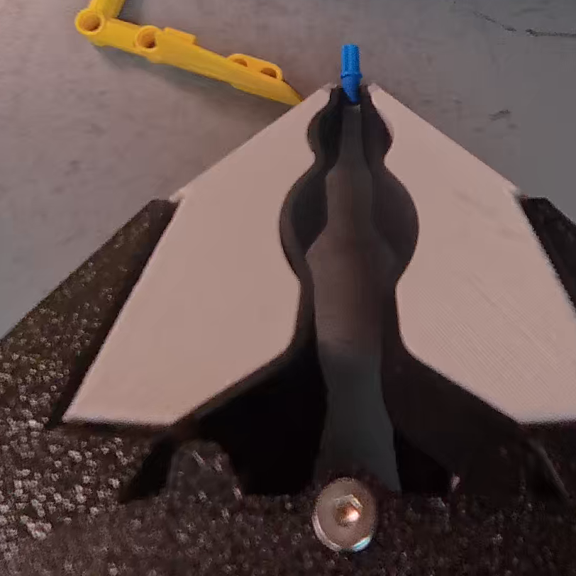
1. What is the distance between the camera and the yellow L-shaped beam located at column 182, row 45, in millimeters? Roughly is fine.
137
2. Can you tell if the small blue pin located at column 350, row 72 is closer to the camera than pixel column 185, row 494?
No
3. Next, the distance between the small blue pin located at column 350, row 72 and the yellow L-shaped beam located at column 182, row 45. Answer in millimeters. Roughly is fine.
42
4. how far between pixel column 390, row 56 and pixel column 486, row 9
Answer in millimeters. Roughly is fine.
32
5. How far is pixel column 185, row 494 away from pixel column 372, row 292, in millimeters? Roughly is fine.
91
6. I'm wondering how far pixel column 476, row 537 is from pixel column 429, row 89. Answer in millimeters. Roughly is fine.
121
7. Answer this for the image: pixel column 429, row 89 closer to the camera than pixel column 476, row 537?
No
